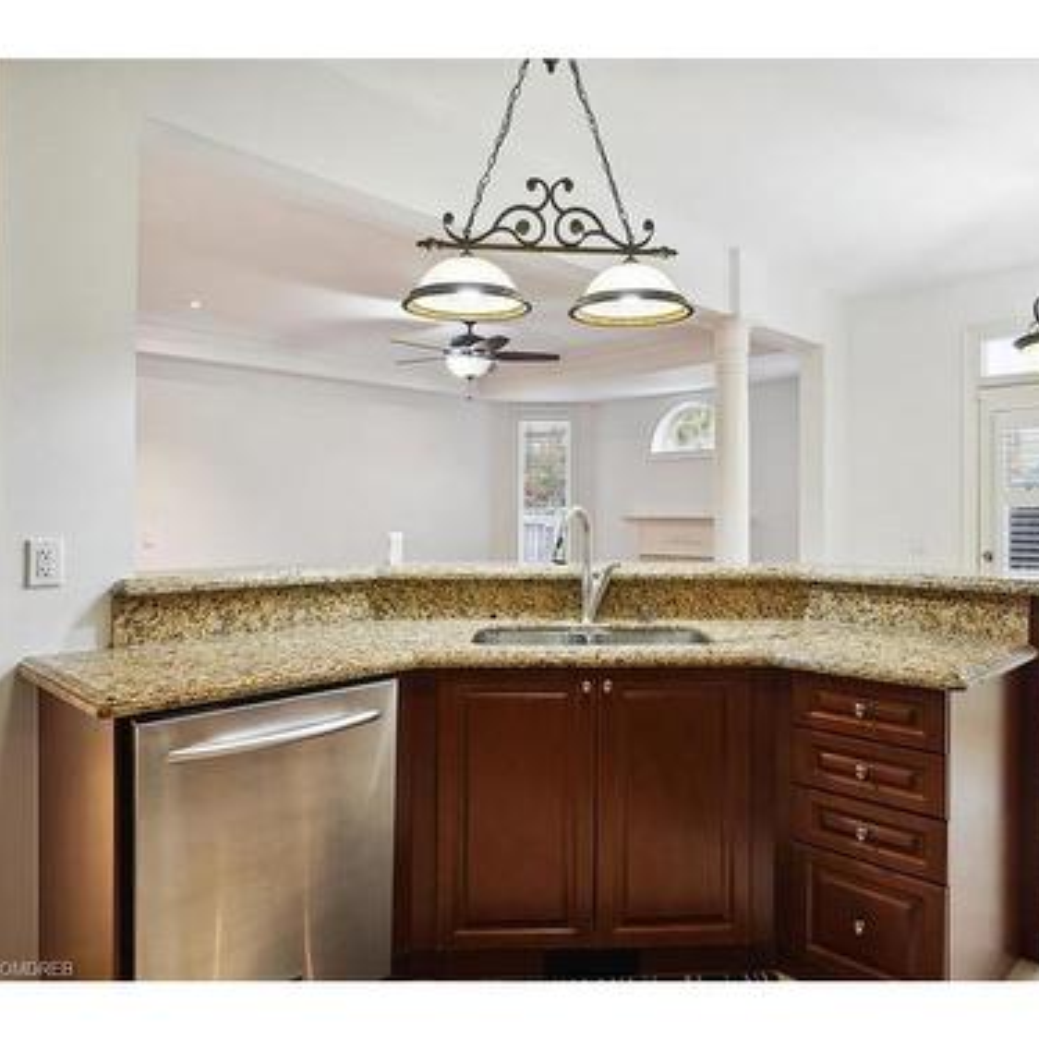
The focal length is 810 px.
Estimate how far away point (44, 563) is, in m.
1.977
